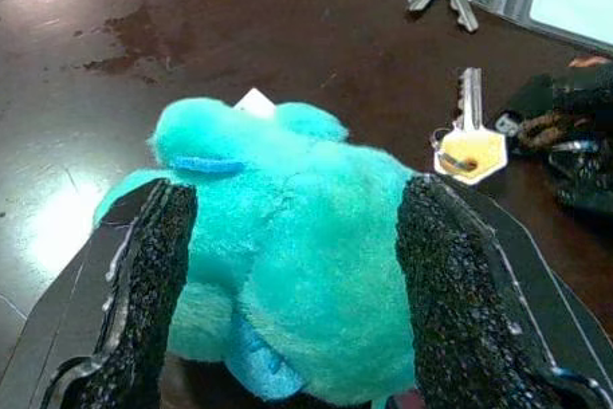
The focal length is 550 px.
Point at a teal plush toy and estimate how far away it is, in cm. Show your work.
Pixel: (294, 298)
Endpoints: (255, 117), (255, 393)
Apparent size = 393 - 117 = 276 px
Physical size ≈ 6.7 cm
Distance = focal length · physical size / apparent size = 550 · 6.7 / 276 = 13.4 cm
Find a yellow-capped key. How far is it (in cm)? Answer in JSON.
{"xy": [470, 152], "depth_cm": 18.0}
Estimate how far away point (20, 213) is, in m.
0.173
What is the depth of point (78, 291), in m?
0.073
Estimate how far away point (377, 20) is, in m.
0.217
